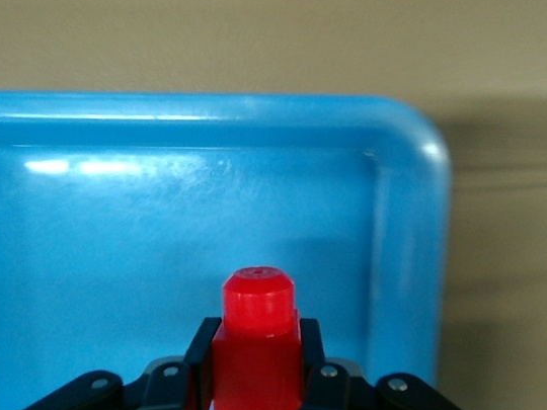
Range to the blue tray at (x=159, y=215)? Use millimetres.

203 mm from the camera.

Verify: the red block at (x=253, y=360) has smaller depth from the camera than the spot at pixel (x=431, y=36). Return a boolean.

True

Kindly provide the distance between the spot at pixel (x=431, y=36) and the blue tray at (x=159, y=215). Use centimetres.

About 16.3 cm apart.

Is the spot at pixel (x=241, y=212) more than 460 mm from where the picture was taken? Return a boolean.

False

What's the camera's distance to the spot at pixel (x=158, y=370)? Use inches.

About 4.7 in.

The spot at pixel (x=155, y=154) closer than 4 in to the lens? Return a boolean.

False

